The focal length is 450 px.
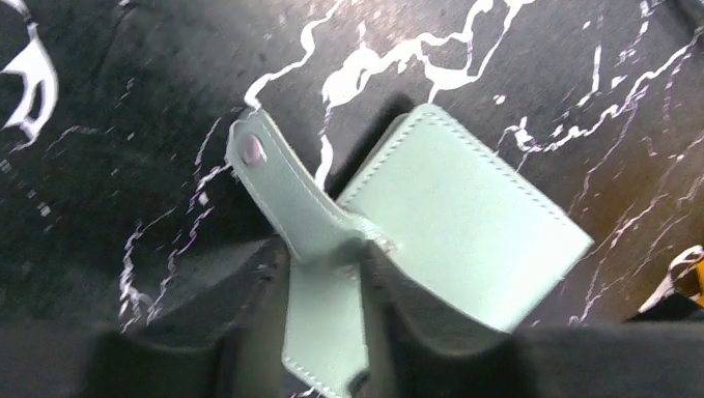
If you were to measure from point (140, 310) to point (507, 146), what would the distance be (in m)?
0.146

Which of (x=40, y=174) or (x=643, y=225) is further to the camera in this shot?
(x=643, y=225)

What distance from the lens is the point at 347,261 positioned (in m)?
0.146

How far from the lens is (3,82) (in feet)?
0.362

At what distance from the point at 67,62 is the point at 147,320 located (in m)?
0.089

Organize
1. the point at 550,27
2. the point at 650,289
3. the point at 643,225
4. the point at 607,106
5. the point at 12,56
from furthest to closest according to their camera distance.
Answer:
the point at 650,289 > the point at 643,225 > the point at 607,106 > the point at 550,27 > the point at 12,56

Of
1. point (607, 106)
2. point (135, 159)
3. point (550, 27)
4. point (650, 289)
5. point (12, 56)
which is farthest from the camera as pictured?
point (650, 289)

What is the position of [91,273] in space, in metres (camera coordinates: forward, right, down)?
(0.140, -0.084, 0.024)

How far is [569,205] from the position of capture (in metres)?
0.197

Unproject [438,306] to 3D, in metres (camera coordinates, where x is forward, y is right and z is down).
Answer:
(0.092, 0.017, 0.022)

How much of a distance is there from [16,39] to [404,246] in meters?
0.127

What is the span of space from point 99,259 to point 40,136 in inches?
1.67

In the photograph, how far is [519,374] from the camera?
3.3cm

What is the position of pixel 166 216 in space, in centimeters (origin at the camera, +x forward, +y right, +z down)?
(14.0, -5.9, 0.5)

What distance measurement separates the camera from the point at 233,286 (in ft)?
0.329

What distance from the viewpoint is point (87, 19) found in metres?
0.111

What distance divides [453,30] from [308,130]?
5.7cm

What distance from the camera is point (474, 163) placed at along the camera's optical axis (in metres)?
0.158

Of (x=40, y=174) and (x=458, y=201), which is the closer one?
(x=40, y=174)

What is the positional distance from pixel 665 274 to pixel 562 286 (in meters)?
0.069

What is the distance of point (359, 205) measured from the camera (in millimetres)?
156

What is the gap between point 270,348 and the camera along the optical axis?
99mm

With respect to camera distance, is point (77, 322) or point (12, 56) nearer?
point (12, 56)
